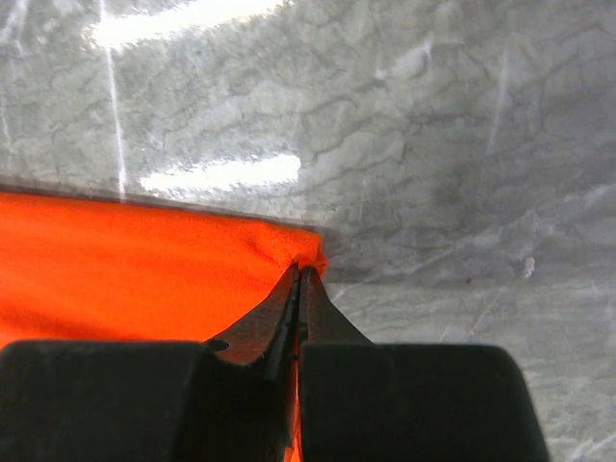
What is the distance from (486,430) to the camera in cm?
2.9

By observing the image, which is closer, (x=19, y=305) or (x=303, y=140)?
(x=303, y=140)

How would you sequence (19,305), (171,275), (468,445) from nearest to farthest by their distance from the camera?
(468,445) → (171,275) → (19,305)

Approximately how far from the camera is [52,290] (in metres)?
0.18

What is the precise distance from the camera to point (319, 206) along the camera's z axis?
137 mm

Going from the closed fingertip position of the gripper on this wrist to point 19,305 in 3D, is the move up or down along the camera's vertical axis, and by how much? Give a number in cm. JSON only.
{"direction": "down", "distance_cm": 2.0}

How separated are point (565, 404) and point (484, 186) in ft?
0.39

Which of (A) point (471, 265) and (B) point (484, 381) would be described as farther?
(A) point (471, 265)

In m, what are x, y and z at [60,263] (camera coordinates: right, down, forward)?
(-0.115, 0.015, 0.169)

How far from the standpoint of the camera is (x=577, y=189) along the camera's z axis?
0.12 m

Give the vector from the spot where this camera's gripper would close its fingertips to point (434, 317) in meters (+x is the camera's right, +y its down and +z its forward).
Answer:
(0.054, 0.018, 0.005)

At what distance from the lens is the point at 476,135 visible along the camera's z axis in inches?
4.55

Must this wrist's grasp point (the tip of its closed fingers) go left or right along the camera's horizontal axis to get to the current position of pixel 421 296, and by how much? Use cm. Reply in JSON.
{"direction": "right", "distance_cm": 4.7}

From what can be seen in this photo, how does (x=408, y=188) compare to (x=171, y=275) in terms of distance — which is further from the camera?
(x=171, y=275)

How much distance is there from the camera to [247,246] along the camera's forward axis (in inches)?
5.83

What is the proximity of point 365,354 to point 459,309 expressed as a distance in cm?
13.0

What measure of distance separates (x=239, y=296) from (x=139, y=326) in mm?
58

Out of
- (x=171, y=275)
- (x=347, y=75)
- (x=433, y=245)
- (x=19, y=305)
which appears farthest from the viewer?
(x=19, y=305)

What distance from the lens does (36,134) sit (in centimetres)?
14.0

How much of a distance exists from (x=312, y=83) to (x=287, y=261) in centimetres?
6.6

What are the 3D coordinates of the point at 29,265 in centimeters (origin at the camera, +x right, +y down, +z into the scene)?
(-13.2, 1.7, 17.2)

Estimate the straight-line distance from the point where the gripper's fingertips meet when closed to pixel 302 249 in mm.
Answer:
12

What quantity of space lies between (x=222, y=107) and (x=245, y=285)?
0.07 m

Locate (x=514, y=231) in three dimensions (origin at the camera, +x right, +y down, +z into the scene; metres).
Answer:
(0.069, 0.001, 0.130)

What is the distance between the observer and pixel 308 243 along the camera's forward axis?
142mm

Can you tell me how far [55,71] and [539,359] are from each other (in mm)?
214

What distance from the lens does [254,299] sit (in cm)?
16.1
